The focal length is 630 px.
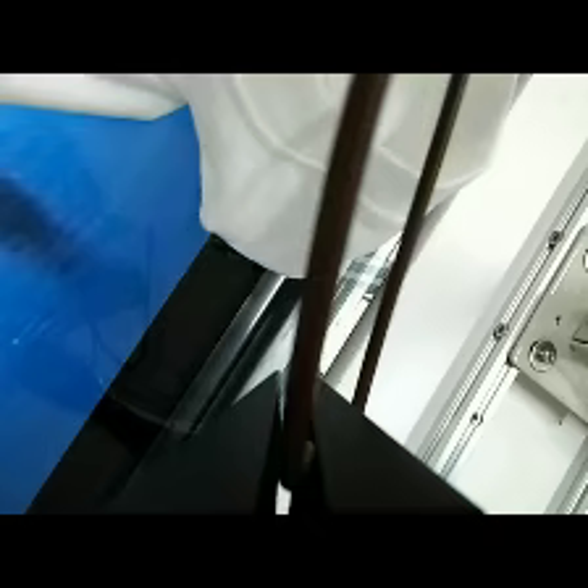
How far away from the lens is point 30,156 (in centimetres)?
27.4

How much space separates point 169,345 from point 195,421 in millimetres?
43

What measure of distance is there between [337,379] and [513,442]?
134 millimetres

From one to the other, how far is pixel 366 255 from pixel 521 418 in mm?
152

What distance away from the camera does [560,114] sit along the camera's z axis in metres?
0.379

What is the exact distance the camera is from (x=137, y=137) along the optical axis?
0.956ft

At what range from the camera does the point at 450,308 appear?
14.54 inches

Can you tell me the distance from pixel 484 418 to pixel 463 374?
0.028 meters

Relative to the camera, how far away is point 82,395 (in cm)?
30.0

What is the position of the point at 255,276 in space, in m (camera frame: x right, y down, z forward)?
(-0.009, -0.014, 0.327)

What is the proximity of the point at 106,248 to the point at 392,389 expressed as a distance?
178 mm

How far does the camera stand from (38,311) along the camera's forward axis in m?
0.285

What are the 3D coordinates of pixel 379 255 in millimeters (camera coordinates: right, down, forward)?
(58, -27, 350)

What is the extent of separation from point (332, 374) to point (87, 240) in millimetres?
147

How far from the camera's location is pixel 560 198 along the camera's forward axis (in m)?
0.388

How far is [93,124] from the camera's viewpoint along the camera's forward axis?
0.283 m

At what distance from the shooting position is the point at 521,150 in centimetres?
37.3

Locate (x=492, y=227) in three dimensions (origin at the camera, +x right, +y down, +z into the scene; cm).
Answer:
(12.9, -4.6, 37.3)
